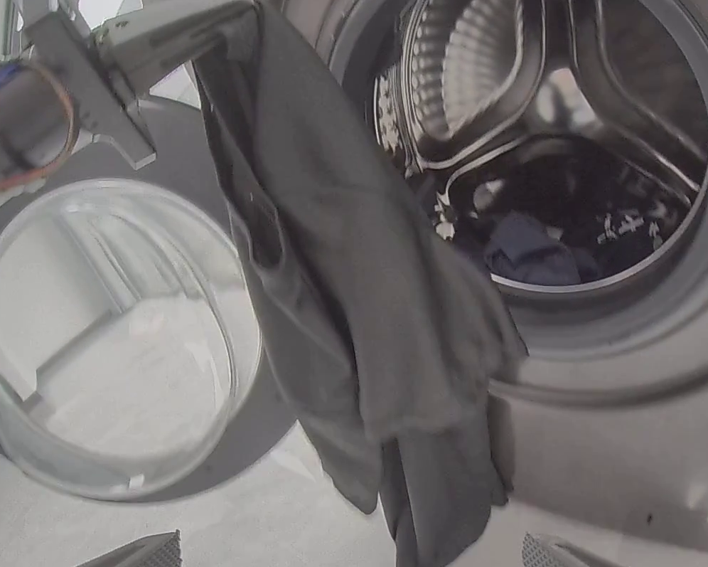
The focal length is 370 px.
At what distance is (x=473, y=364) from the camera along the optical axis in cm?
22.4

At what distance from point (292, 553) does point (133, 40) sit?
2.188 feet

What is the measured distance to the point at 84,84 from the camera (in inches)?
4.81

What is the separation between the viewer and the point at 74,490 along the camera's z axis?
1.004ft

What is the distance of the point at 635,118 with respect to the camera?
381 mm

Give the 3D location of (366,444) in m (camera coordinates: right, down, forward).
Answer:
(0.010, 0.116, 0.251)

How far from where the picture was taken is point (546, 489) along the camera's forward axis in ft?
1.327

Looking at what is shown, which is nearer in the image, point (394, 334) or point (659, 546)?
point (394, 334)

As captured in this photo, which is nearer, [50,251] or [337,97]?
[337,97]

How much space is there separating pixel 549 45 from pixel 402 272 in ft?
1.361

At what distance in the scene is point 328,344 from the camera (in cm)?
21.4

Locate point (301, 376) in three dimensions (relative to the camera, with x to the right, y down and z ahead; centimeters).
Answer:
(-3.4, 6.0, 23.2)

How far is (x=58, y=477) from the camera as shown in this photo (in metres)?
0.302

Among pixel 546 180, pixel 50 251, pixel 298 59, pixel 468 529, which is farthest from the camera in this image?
pixel 546 180

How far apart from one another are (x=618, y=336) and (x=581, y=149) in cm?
31.7

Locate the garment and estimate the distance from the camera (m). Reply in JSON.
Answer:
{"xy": [363, 260], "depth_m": 0.196}

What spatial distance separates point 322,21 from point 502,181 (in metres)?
0.393

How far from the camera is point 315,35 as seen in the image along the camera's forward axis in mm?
284
